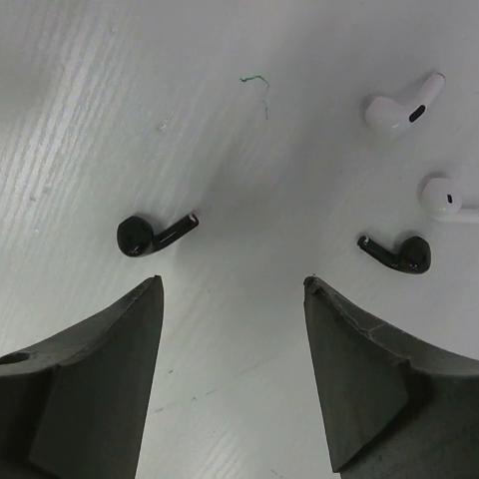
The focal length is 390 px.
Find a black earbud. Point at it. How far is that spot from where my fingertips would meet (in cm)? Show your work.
Where the fingertips would meet: pixel (233, 284), depth ~ 14.9 cm
Black earbud: pixel (137, 239), depth ~ 15.3 cm
Ahead = object depth - fingertip depth = 15.3 - 14.9 = 0.4 cm
Right of the fingertips ~ -3.8 cm
Down from the fingertips ~ -1.7 cm
Straight-line distance = sqrt(ahead**2 + right**2 + down**2) = sqrt(0.4**2 + (-3.8)**2 + (-1.7)**2) = 4.2 cm
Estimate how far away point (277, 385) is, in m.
0.197
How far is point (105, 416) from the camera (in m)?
0.083
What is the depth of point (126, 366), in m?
0.098
